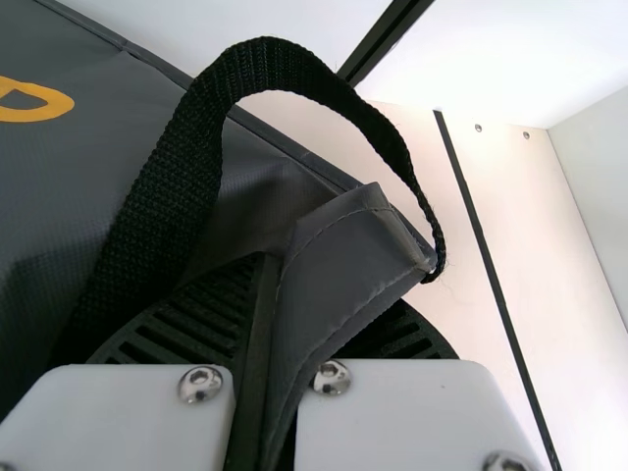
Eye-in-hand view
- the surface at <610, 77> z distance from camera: 586 millimeters
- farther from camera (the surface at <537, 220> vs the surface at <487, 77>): The surface at <537, 220>
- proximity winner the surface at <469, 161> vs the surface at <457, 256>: The surface at <457, 256>
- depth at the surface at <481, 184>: 555 millimeters
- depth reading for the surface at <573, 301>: 569 millimeters
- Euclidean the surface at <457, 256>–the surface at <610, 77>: 401 millimeters
